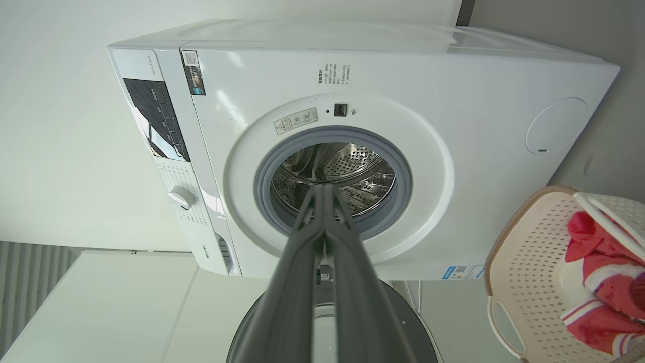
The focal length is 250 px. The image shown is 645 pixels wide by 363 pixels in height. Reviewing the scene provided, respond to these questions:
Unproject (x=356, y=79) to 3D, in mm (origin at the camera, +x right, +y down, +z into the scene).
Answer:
(56, -154, 382)

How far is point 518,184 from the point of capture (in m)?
0.510

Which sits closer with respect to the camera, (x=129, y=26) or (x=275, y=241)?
(x=275, y=241)

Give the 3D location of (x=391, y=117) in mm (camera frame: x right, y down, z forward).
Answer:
(126, -109, 439)

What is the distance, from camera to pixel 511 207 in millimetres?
551

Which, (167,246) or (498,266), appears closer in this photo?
(498,266)

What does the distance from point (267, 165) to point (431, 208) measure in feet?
1.251

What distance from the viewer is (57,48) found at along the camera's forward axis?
0.843 metres

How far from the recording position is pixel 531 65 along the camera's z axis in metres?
0.369

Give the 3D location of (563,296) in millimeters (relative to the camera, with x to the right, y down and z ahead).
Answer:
(505, 243, 483)

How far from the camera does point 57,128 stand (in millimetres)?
1024

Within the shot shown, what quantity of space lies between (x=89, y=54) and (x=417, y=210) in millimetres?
1218

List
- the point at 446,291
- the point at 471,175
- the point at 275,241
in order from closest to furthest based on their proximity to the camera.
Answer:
the point at 471,175 < the point at 275,241 < the point at 446,291

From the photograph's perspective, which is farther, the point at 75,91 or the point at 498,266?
the point at 75,91

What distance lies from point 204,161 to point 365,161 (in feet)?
1.743

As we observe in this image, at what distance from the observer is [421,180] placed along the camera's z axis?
52.4cm

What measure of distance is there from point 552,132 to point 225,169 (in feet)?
2.040

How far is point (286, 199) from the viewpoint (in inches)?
26.18

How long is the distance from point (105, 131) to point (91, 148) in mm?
137

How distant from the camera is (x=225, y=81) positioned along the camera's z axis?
0.386 metres

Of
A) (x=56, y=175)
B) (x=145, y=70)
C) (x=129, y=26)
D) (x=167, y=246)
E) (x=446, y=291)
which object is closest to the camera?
(x=145, y=70)

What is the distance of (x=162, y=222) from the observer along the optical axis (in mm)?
1348

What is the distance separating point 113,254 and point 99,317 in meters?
0.436
